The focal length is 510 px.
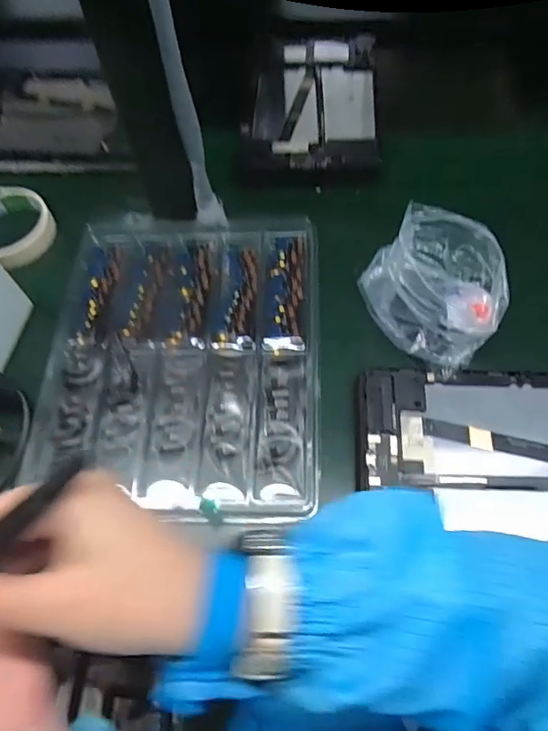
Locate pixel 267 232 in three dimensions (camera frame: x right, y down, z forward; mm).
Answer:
(-6, -128, 486)

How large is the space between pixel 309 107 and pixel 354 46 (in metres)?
0.126

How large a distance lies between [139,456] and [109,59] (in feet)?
0.986

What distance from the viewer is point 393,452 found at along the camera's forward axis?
36.1cm

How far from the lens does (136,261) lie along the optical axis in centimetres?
48.1

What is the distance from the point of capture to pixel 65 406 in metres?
0.414

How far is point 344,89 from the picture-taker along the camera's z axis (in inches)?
22.77

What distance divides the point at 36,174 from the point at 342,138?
1.141ft

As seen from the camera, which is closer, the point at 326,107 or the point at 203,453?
the point at 203,453

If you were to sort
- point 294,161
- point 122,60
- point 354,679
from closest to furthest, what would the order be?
point 354,679 < point 122,60 < point 294,161

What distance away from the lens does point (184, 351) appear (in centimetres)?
42.7

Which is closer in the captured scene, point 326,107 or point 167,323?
point 167,323

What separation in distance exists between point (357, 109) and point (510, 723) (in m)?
0.553

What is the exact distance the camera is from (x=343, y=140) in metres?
0.536

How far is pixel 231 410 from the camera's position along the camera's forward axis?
40.2 centimetres

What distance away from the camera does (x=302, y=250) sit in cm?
47.7

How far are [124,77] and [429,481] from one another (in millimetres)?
378

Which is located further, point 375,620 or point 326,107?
point 326,107

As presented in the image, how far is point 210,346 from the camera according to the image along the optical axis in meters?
0.424

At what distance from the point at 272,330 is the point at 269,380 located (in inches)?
1.84

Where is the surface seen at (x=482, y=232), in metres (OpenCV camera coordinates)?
(0.170, -0.108, 0.412)

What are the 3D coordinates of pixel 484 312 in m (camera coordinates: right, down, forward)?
(0.173, -0.043, 0.416)

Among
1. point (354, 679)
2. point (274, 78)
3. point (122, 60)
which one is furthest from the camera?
point (274, 78)
